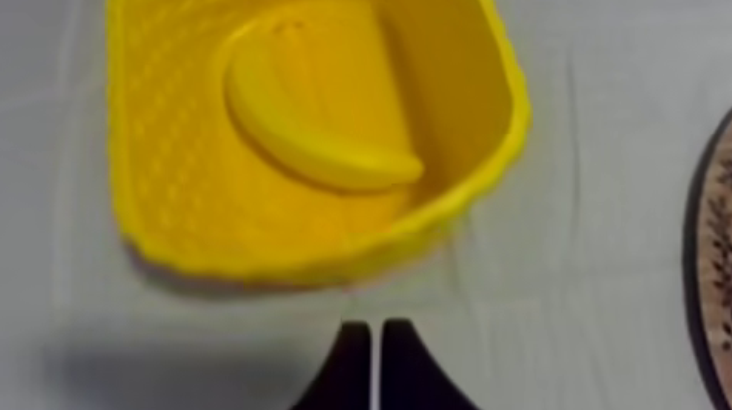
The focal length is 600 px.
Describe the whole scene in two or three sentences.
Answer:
A yellow basket with a yellow banana inside sits on a pale, slightly creased surface. The dark tips of a gripper show at the bottom edge, and part of a round, dark-rimmed item with a speckled pattern is visible at the right.
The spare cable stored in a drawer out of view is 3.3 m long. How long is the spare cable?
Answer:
3.3 m
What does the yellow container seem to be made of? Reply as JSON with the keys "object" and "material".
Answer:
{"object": "yellow container", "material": "plastic"}
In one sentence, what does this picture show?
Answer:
It shows a gripper's view of a yellow banana lying in a yellow basket on a pale surface.
Say whether the point at 589,148 is located less than 60 centimetres from the camera that shot this.
Answer:
Yes.
